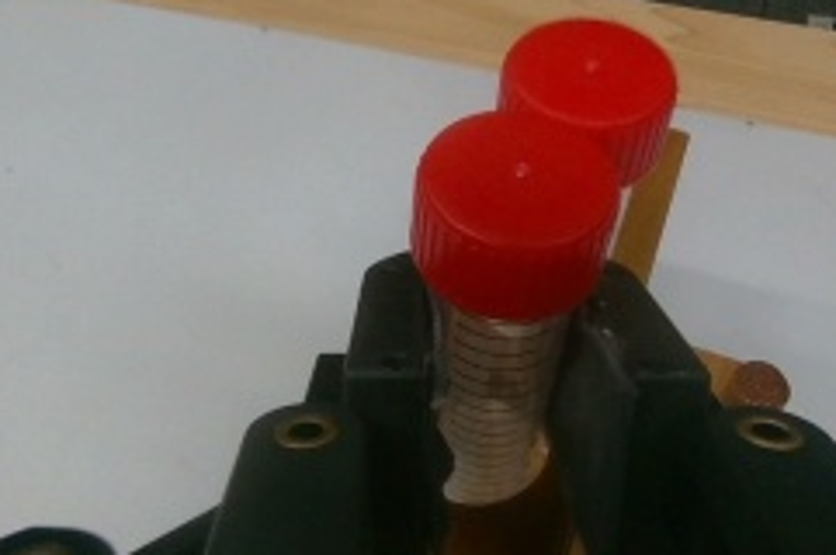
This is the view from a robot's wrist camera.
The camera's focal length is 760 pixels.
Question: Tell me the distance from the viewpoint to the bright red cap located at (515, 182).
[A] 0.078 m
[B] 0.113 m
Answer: A

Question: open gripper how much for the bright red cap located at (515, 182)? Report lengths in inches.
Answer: 0.8 in.

